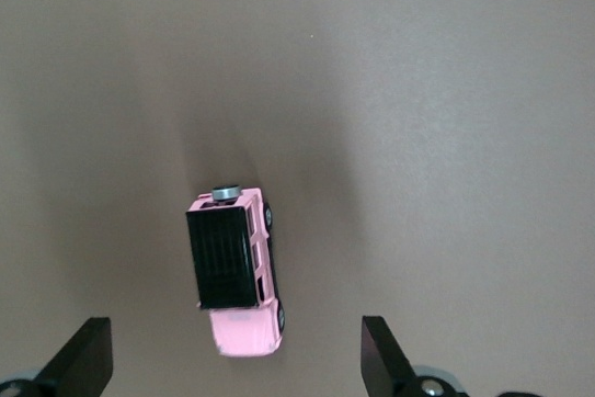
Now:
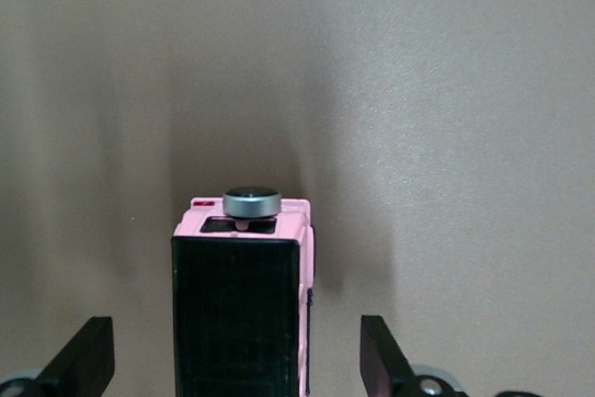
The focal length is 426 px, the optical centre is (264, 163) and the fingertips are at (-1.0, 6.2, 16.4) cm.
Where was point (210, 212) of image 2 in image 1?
[206, 199]
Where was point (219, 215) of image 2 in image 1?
[210, 200]
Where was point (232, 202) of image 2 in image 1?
[215, 192]
